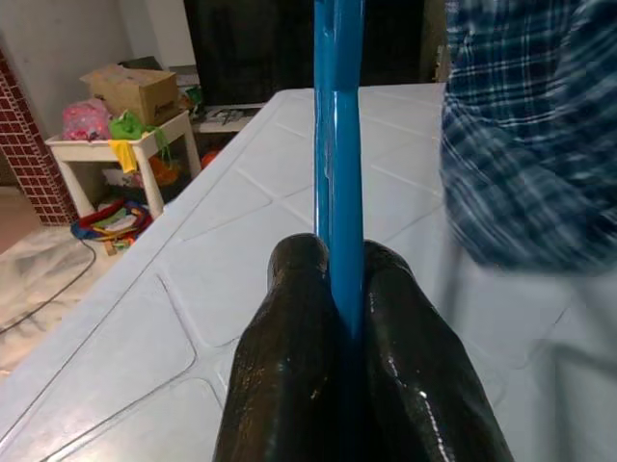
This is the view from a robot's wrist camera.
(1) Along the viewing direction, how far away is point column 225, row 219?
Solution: 31.5 cm
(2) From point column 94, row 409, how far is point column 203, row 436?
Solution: 5.4 cm
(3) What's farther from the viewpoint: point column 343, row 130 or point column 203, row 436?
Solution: Point column 203, row 436
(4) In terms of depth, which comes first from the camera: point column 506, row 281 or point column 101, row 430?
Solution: Point column 101, row 430
